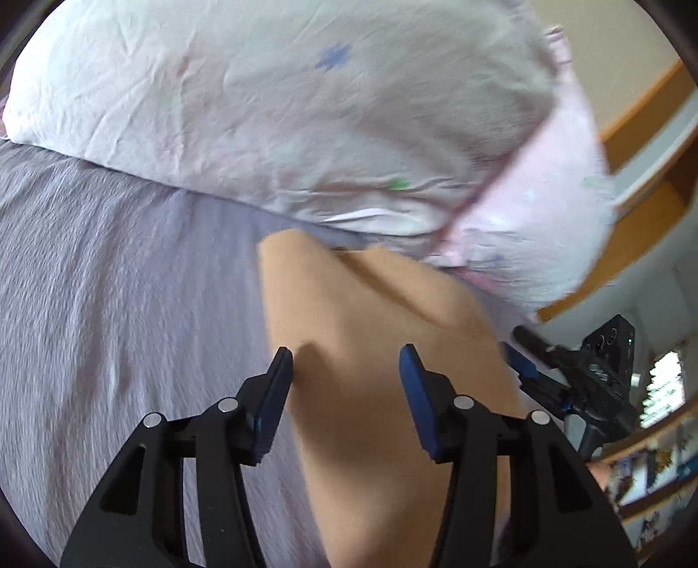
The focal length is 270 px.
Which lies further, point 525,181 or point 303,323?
point 525,181

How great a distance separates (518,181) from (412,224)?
0.606ft

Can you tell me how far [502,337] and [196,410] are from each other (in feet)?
1.525

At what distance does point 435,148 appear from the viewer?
202 millimetres

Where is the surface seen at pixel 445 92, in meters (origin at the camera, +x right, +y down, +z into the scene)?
(0.075, -0.145, 0.157)

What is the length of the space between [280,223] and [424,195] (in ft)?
0.455

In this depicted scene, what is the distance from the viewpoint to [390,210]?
0.795ft

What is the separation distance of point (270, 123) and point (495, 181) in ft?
0.985

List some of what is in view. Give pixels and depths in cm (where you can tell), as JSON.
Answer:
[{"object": "grey sheet", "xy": [122, 306], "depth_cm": 10.6}, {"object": "tan cloth", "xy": [375, 349]}, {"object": "pillow", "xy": [283, 109], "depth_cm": 13.6}]

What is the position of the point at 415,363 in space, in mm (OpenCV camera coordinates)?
(27, 31, 101)

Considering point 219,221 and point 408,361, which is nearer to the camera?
point 408,361

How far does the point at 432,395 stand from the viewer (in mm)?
83

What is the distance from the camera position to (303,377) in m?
0.132

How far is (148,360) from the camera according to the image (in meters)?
0.103

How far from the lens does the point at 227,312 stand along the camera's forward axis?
144mm

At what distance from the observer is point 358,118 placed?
0.513 feet

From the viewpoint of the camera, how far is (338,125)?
15.6cm

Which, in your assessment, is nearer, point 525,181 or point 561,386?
point 561,386
